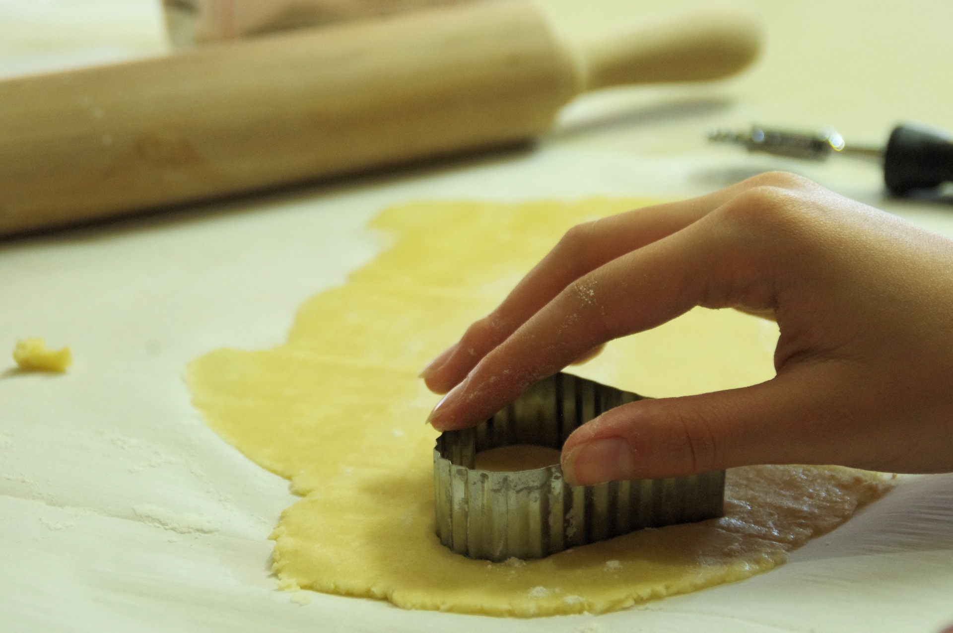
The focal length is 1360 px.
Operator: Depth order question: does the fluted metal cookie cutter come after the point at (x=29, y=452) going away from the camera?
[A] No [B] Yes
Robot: A
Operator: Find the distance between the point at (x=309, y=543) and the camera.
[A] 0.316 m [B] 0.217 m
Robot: A
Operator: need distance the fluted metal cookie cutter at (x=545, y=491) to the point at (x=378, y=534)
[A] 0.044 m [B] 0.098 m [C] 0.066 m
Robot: A
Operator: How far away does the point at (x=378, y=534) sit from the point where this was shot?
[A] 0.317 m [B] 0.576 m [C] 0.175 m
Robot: A
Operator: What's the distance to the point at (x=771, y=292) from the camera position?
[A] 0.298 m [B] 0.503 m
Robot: A
